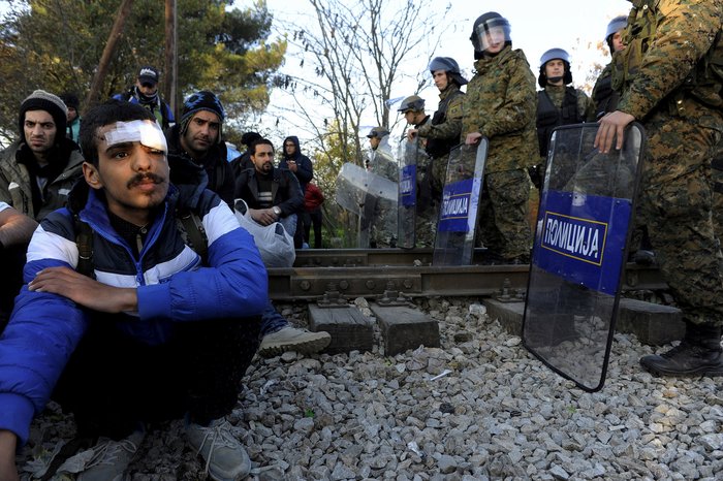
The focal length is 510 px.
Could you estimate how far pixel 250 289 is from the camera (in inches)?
73.4

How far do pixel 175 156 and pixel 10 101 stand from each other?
1382cm

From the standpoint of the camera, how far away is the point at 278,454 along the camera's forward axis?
2018mm

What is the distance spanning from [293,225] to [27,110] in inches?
128

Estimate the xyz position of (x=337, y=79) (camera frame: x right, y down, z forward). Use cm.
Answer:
(-56, -373, 1197)

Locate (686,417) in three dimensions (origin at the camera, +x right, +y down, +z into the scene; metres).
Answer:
(1.43, 0.78, 2.26)

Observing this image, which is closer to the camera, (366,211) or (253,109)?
(366,211)

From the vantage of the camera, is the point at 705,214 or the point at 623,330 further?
the point at 623,330

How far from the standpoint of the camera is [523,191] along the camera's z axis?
15.9ft

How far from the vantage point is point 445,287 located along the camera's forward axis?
4020 millimetres

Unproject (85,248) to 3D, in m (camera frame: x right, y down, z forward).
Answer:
(-1.01, 0.03, 1.88)

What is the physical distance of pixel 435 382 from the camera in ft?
8.64

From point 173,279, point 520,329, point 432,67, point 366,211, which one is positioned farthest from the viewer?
point 366,211

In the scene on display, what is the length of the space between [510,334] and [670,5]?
204 centimetres

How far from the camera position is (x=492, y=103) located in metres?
4.93

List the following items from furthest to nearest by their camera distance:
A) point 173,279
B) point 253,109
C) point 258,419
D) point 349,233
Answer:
point 253,109
point 349,233
point 258,419
point 173,279

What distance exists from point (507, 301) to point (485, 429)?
1.74 m

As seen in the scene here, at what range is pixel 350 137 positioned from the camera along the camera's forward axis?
12180 millimetres

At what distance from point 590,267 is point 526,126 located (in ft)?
9.05

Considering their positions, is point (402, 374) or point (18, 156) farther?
point (18, 156)

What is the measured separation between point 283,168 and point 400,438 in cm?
481

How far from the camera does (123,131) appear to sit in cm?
192

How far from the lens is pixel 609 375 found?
2.74m
